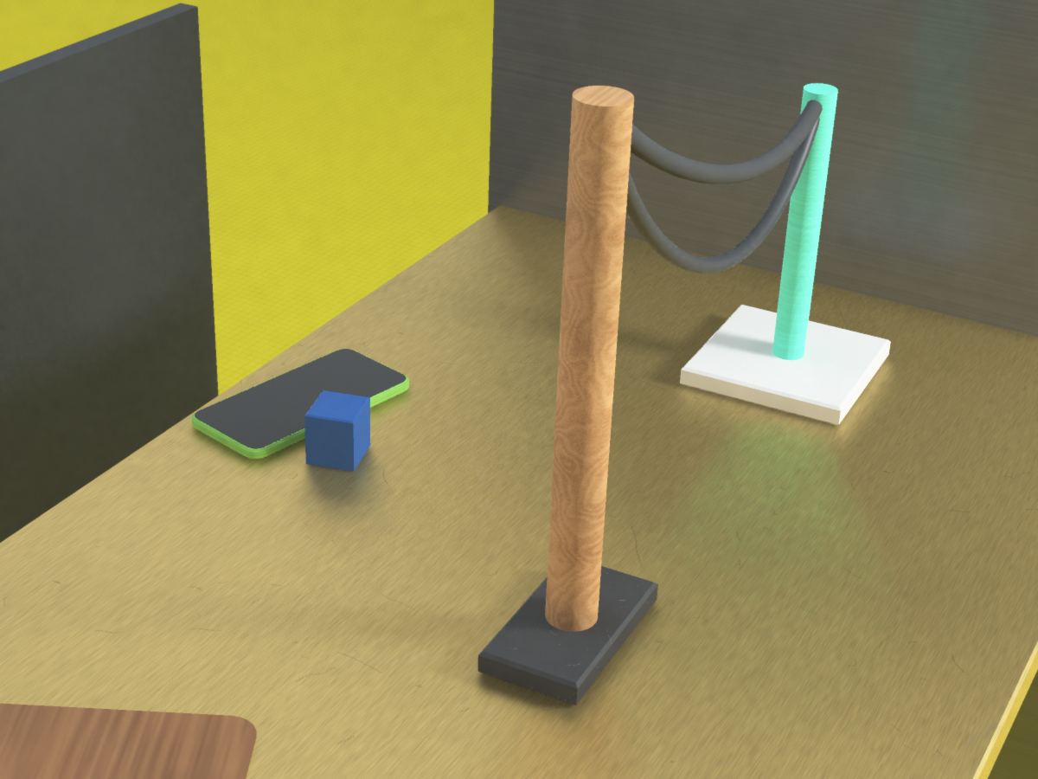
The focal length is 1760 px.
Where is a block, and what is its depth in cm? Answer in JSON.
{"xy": [337, 430], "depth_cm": 113.2}
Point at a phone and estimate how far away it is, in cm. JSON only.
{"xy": [289, 397], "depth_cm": 121.2}
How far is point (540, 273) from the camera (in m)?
1.425
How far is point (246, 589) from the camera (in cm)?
102.6
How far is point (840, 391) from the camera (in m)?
1.235
